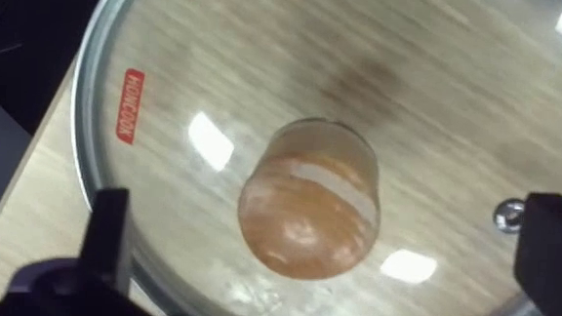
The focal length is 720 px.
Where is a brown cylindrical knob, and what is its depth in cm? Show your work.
Location: (310, 188)
Opposite edges: (239, 199), (378, 199)
Span in the image = 378 - 239 = 139 px
Actual span ≈ 3.6 cm
Depth = focal length × actual span / span in the image = 720 × 3.6 / 139 = 18.6 cm
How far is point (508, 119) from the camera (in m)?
0.229
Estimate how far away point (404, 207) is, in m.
0.246
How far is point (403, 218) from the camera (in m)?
0.248
